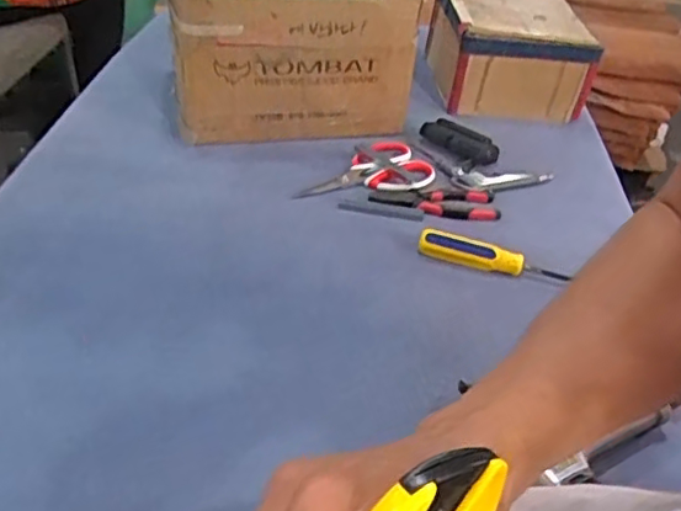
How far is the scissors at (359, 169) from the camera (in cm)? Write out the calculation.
Edge pixels: (299, 191), (433, 181)
Actual size across the line of sight ≈ 16.4 cm
Size in the image = √((433 - 299)² + (191 - 181)²) = 134 px
Focal length ≈ 710 px
Distance = focal length × actual size / size in the image = 710 × 16.4 / 134 = 86.9 cm
